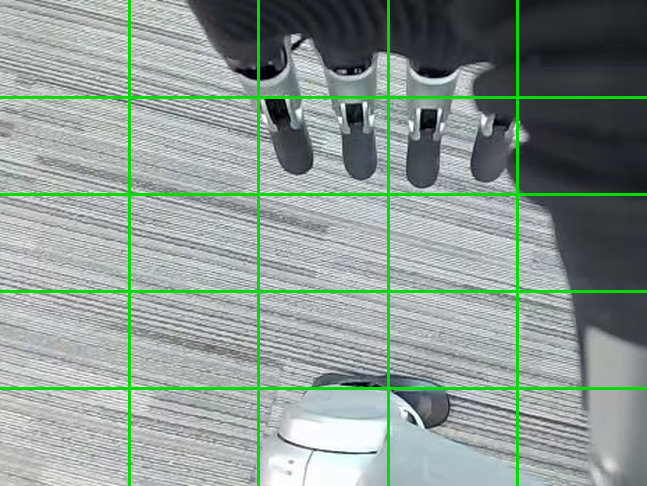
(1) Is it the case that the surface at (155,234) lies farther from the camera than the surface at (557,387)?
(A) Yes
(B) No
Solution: (A)
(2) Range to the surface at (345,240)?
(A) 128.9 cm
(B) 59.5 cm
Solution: (B)
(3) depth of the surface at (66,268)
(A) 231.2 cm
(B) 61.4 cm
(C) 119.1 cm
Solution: (B)
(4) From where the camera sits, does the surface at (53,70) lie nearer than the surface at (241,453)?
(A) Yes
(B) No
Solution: (B)
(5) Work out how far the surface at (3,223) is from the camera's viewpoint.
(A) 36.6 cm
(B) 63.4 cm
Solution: (B)
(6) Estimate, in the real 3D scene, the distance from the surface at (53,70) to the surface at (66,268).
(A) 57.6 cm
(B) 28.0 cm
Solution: (B)
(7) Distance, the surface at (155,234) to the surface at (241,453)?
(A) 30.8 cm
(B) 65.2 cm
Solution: (A)
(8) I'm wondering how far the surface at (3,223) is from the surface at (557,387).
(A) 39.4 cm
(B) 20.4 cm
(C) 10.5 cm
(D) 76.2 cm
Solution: (D)
